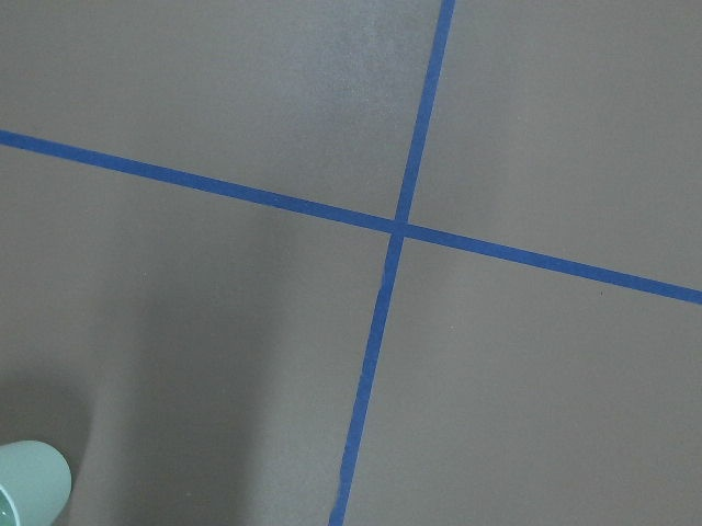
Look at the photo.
Quick sanity check: the spot at pixel (69,350) more than 800 mm out from the camera?
No.
How far is the spot at pixel (253,47) from where the picture was taken?
377 mm.
Report the depth value at the spot at pixel (658,324).
386 mm.
